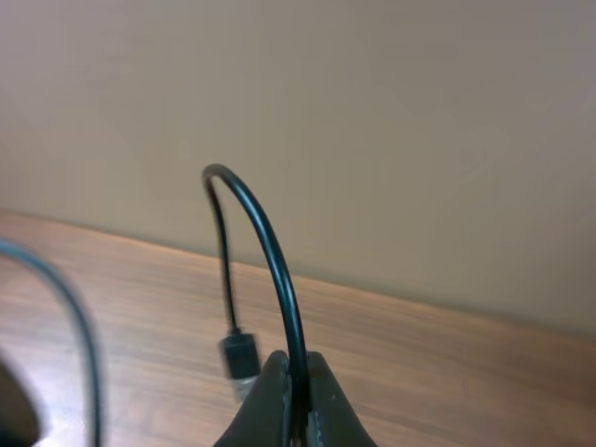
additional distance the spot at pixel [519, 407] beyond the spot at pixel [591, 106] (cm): 9.7
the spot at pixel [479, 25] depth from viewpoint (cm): 45.5
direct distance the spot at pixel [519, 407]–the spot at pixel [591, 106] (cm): 42.2
